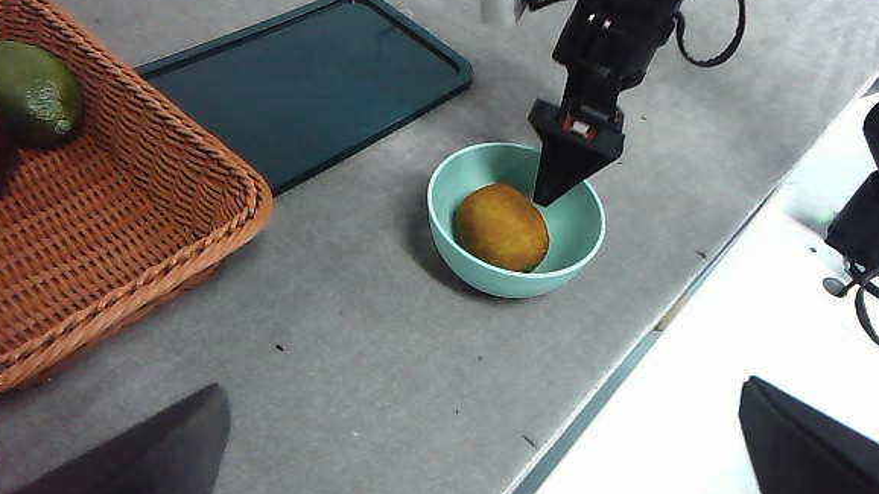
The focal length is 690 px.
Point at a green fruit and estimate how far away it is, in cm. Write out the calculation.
Pixel: (34, 91)
Opposite edges: (37, 46), (37, 146)
Span in the image = 146 - 46 = 100 px
Physical span ≈ 6.4 cm
Distance from the camera = focal length × physical span / span in the image = 690 × 6.4 / 100 = 44.2 cm
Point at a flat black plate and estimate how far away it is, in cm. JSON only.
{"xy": [301, 81], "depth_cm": 56.7}
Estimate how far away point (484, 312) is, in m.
0.46
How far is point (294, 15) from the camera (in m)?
0.62
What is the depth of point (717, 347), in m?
0.48
